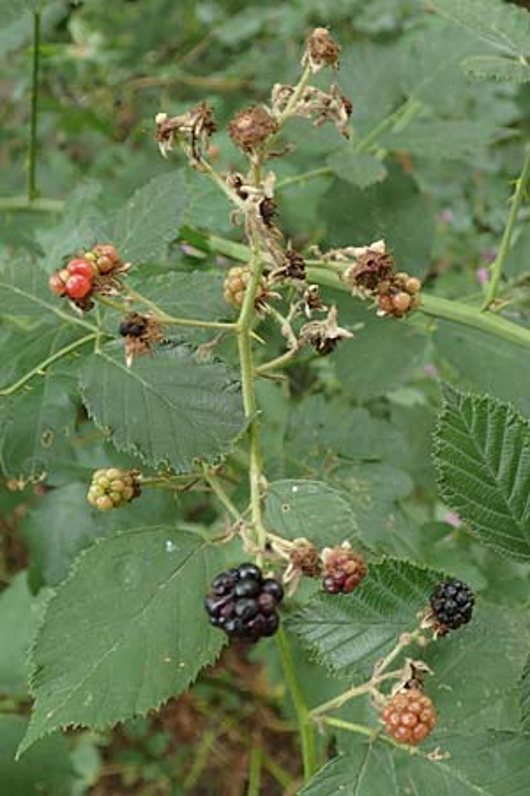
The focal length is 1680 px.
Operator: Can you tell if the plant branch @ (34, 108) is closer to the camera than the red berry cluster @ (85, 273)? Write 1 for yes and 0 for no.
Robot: 0
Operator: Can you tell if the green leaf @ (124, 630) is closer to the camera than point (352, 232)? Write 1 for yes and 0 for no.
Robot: 1
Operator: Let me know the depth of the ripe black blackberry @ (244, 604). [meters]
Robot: About 0.374m
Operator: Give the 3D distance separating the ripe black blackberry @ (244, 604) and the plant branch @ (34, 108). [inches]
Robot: About 11.3in
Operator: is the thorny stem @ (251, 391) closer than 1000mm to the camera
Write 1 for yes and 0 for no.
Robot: 1
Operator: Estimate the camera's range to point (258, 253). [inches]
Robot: About 16.5in
